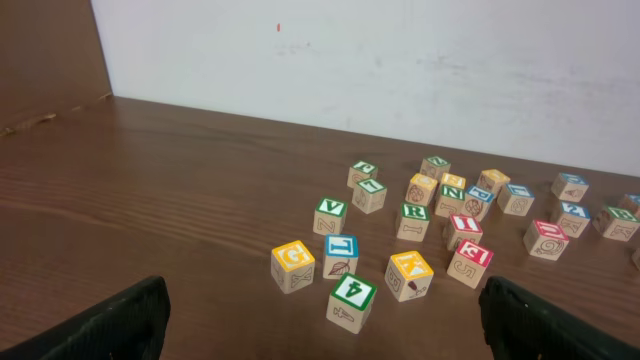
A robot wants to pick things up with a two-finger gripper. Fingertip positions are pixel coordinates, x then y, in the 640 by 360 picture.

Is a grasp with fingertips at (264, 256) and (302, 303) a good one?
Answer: Yes

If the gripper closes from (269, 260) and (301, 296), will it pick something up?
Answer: Yes

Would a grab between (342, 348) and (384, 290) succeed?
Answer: Yes

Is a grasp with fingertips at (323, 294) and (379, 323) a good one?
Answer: Yes

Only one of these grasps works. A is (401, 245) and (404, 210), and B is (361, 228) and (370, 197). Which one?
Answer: A

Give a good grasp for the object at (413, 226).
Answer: [[386, 224], [432, 232]]

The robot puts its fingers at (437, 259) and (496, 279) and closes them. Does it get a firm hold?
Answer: Yes

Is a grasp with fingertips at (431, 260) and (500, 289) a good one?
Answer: Yes

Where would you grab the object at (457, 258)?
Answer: [[442, 255], [492, 283]]

